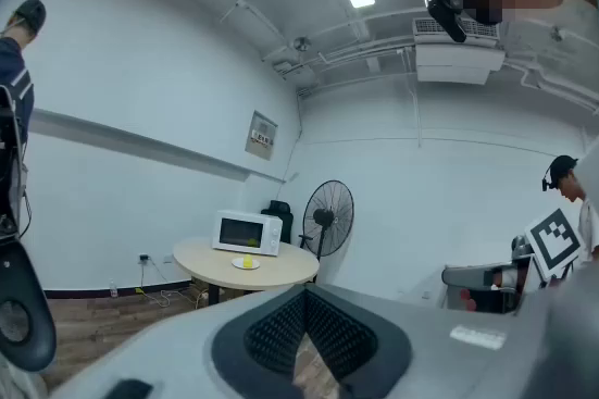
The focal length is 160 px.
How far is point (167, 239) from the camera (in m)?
1.400
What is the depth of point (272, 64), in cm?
193.5
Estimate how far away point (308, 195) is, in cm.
236.3
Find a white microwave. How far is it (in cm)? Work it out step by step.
Location: (246, 233)
Edges: (214, 228), (279, 237)
Apparent span = sqrt((279 - 214)**2 + (237 - 228)**2) = 66 px
Physical span ~ 43.4 cm
Distance from the camera = focal length * physical span / apparent span = 160 * 43.4 / 66 = 105.2 cm
